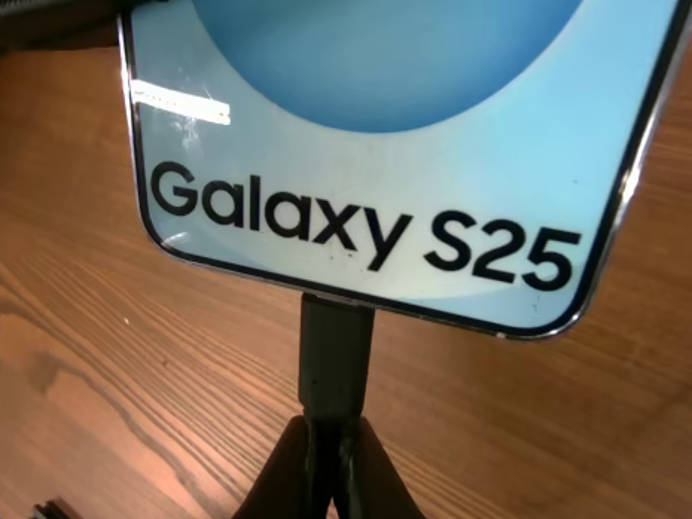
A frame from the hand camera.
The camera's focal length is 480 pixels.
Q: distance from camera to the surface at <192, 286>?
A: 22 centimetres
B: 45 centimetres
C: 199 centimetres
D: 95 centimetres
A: B
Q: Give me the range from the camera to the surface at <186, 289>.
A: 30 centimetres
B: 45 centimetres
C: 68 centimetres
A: B
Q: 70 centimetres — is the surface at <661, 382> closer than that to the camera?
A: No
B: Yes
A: B
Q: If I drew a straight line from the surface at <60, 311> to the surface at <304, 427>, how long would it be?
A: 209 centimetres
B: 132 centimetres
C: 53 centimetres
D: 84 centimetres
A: C
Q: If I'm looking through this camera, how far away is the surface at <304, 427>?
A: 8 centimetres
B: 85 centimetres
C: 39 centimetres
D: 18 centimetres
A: A
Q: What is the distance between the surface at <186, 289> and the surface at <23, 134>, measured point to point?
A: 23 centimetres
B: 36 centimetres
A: B
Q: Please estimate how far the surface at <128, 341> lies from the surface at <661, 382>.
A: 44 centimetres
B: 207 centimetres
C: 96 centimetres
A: A
